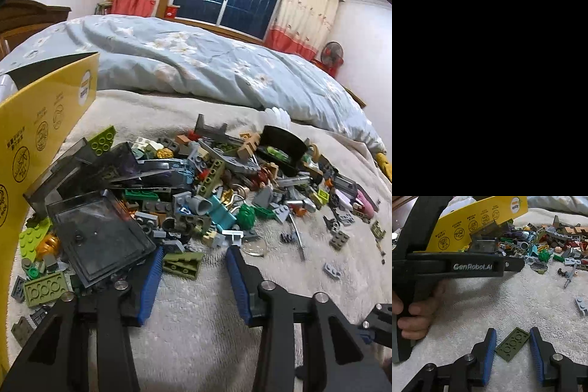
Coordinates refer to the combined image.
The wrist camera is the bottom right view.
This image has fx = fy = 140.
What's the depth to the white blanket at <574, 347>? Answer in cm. About 8.5 cm.
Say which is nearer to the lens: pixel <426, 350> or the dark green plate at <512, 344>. The nearer one is the dark green plate at <512, 344>.
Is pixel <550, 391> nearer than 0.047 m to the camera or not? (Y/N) N.
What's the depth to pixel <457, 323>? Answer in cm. It's 14.2 cm away.
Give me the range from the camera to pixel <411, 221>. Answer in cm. 8.3 cm or so.
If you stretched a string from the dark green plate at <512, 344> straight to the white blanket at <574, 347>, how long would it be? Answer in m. Best guess: 0.053 m.
